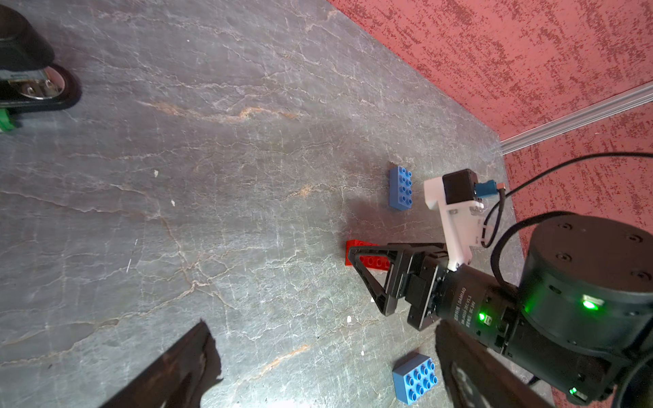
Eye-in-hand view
**Question:** How far does the TCP still need to travel forward to reach the level of the blue lego brick at column 413, row 376?
**Answer:** 0.110 m

**Question:** The blue lego brick at column 413, row 376 — how much sideways and how much up or down to line up?
**Answer:** 0.118 m right, then 0.240 m down

